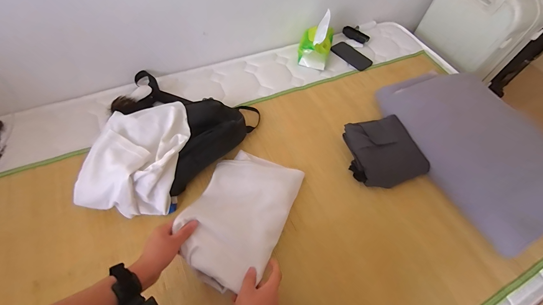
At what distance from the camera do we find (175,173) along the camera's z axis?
1.938 ft

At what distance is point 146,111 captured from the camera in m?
0.674

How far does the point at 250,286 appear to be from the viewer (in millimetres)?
434

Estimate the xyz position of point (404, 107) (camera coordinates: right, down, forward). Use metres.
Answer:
(0.382, -0.131, 0.748)

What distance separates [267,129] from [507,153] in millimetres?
622

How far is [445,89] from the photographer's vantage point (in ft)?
2.414

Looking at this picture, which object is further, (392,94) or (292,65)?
(292,65)

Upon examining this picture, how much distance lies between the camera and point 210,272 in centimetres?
47.6

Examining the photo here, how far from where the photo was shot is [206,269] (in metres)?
0.478

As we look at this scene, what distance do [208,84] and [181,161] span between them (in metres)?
0.369

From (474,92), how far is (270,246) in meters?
0.757

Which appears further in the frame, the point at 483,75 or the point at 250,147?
the point at 483,75

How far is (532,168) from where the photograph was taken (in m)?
0.632

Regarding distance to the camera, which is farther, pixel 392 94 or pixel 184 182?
pixel 392 94

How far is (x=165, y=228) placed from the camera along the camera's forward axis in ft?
1.673

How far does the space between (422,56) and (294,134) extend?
654mm

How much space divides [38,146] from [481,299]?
46.66 inches

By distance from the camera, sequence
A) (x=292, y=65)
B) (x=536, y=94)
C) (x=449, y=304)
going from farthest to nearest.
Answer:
(x=536, y=94), (x=292, y=65), (x=449, y=304)

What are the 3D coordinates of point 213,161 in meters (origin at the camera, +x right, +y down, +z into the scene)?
(-0.155, 0.023, 0.688)

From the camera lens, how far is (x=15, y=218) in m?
0.604

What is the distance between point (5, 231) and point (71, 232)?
0.485 ft

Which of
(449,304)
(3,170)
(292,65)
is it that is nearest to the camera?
(449,304)

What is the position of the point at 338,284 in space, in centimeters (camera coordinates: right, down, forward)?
(15.2, 30.0, 59.0)
